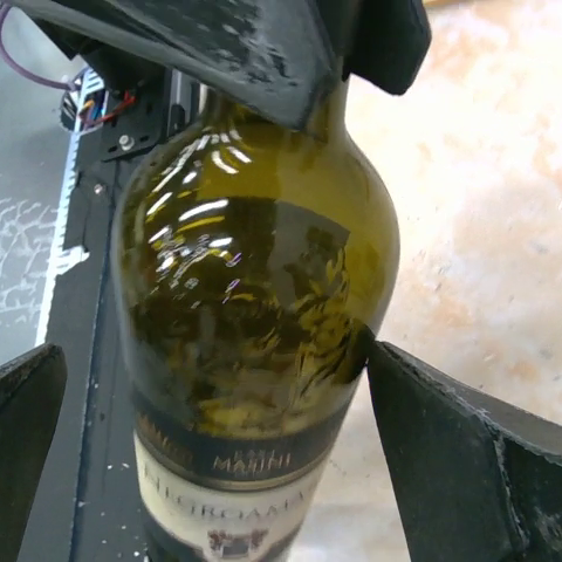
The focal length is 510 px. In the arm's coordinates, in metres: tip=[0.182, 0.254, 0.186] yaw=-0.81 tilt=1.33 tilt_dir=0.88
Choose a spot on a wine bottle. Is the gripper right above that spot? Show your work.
Wine bottle: pixel (255, 237)
Going straight down, the gripper lands at: (216, 354)
Error right in the picture ≈ 0.030 m
Error up in the picture ≈ 0.009 m
Picture right, in the arm's axes = (cos(yaw), sin(yaw)) = (cos(-0.81), sin(-0.81)) = (0.689, -0.724)
Picture up, in the arm's axes = (-sin(yaw), cos(yaw)) = (0.724, 0.689)
Move = error right * picture right + error up * picture up = 0.030 * (0.689, -0.724) + 0.009 * (0.724, 0.689) = (0.027, -0.016) m
Goal = tip + move = (0.182, 0.254) + (0.027, -0.016) = (0.209, 0.238) m
Distance to move = sqrt(0.027^2 + (-0.016)^2) = 0.031 m
Lined up (within 0.02 m)? 0.031 >= 0.02, so no
